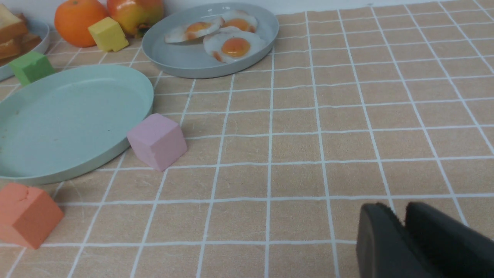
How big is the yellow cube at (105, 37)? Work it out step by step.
True span ≈ 3.9 cm
Opposite edges: (96, 43), (121, 28)
Apparent span = √((121 − 96)² + (43 − 28)²) = 29 px
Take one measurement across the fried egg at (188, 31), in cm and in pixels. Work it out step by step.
True span ≈ 8.9 cm
Opposite edges: (164, 37), (223, 23)
Apparent span = √((223 − 164)² + (37 − 23)²) = 61 px
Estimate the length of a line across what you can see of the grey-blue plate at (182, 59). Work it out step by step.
True span ≈ 18.3 cm
Opposite edges: (145, 54), (279, 27)
Apparent span = √((279 − 145)² + (54 − 27)²) = 137 px
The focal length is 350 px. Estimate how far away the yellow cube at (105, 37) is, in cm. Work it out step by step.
Depth = focal length × true span ÷ apparent span = 350 × 3.9 ÷ 29 = 47.1 cm
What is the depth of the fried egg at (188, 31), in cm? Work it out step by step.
Depth = focal length × true span ÷ apparent span = 350 × 8.9 ÷ 61 = 51.1 cm
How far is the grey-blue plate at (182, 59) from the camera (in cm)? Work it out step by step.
Depth = focal length × true span ÷ apparent span = 350 × 18.3 ÷ 137 = 46.8 cm
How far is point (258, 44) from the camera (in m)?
0.460
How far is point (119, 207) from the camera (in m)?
0.300
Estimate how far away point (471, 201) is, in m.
0.268
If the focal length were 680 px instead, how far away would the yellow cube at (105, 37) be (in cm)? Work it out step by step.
Depth = focal length × true span ÷ apparent span = 680 × 3.9 ÷ 29 = 91.4 cm
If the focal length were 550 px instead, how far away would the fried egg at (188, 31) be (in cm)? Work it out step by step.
Depth = focal length × true span ÷ apparent span = 550 × 8.9 ÷ 61 = 80.2 cm
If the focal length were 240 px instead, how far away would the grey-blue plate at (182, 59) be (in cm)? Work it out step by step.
Depth = focal length × true span ÷ apparent span = 240 × 18.3 ÷ 137 = 32.1 cm
